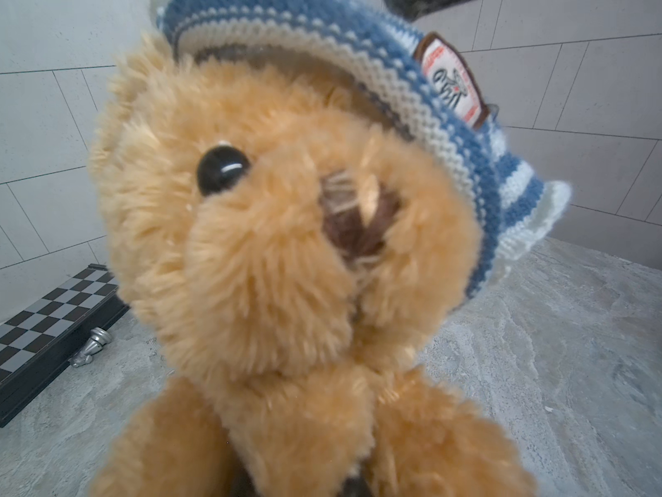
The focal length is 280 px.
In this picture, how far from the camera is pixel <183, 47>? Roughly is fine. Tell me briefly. Roughly 76 millimeters from the viewpoint.
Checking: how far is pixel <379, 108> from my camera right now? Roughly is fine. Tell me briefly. It's 69 millimeters away.
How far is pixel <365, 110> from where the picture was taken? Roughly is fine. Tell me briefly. Roughly 70 millimeters.
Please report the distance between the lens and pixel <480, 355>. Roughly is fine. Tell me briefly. Roughly 373 millimeters.
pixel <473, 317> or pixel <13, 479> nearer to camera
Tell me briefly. Going with pixel <13, 479>.
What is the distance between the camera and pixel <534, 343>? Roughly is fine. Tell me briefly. It's 392 millimeters away.
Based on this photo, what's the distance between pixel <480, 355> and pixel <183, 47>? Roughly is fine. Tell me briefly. Approximately 417 millimeters.
